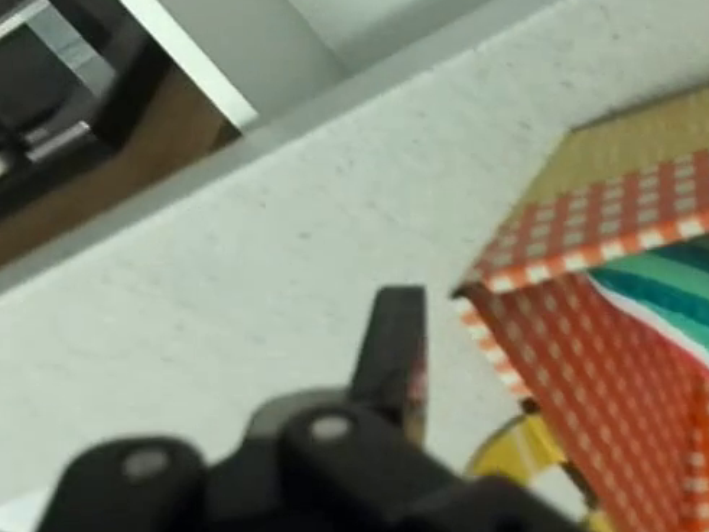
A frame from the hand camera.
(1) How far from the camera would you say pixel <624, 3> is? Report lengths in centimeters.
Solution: 33.2 cm
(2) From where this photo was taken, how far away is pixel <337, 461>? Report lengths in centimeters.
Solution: 11.3 cm
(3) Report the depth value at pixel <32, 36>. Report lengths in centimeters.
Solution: 72.8 cm
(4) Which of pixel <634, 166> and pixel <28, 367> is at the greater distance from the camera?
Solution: pixel <28, 367>
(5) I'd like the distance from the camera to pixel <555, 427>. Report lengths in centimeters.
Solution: 32.4 cm
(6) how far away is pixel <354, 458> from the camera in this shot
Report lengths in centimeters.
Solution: 11.3 cm
